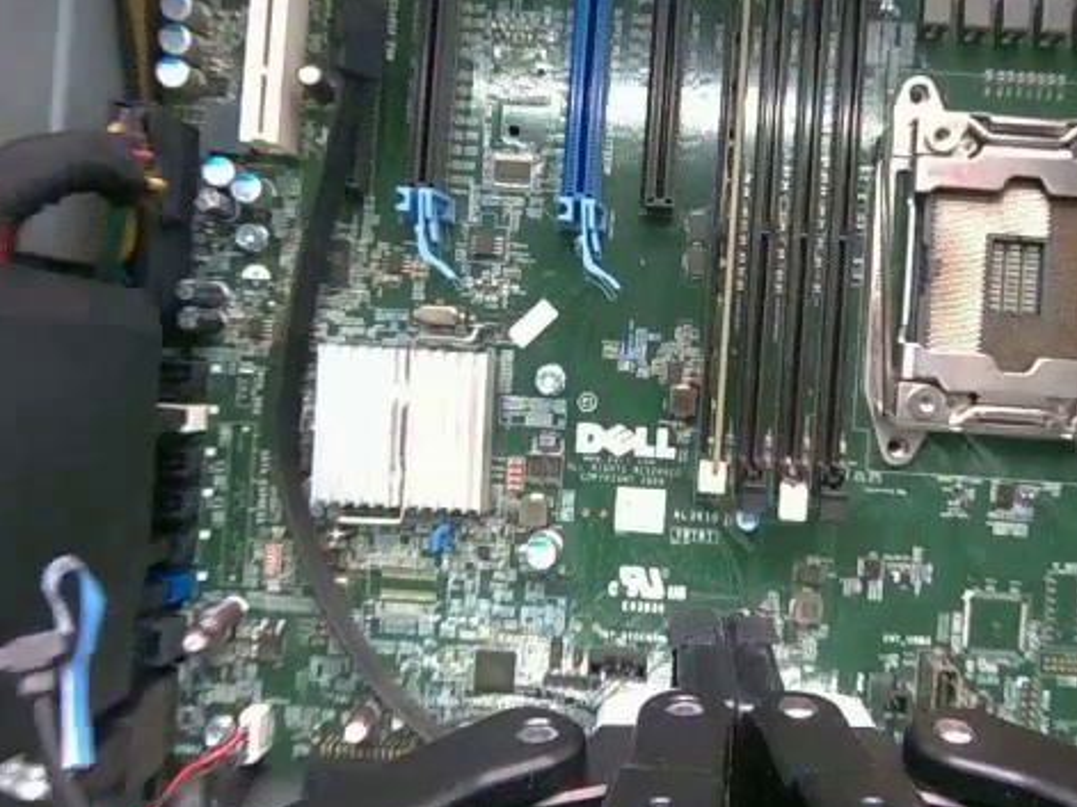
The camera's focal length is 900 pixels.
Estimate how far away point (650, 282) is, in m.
0.240
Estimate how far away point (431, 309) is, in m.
0.237
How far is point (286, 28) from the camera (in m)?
0.227
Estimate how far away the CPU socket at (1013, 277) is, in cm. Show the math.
True span ≈ 8.3 cm
Edge pixels: (1009, 434), (1019, 117)
Apparent span = √((1019 − 1009)² + (434 − 117)²) = 317 px
Depth = focal length × true span / apparent span = 900 × 8.3 / 317 = 23.6 cm
